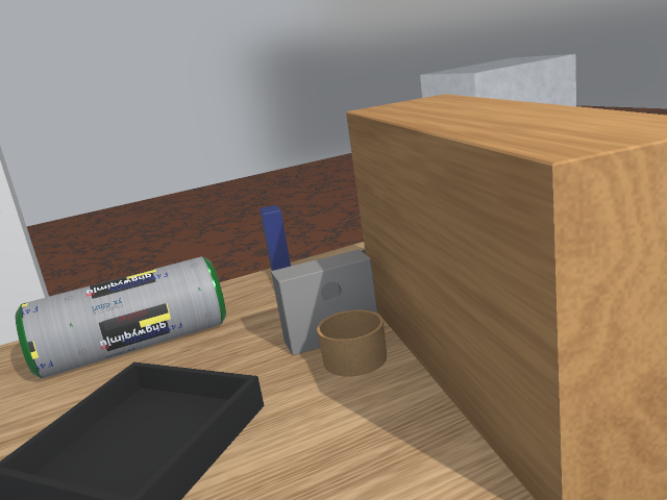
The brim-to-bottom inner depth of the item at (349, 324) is 21 mm.
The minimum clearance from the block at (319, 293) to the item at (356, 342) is 7 mm.
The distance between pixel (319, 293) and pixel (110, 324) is 143 mm.
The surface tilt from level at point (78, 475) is 0°.
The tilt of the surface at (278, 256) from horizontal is 90°.
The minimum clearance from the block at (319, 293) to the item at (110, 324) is 50 mm.
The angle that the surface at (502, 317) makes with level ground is 90°.
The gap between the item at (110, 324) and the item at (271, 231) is 72 mm.
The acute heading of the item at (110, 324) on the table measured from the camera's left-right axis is 23°.
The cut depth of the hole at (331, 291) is 4 mm.
